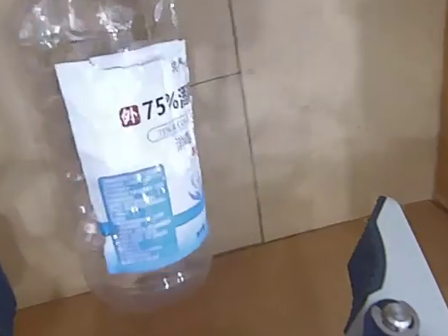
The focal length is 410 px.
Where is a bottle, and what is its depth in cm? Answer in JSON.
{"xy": [106, 51], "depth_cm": 14.2}
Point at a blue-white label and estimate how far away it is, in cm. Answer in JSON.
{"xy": [129, 103], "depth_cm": 14.8}
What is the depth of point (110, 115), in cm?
14.9
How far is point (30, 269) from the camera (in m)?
0.248
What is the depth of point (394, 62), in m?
0.215
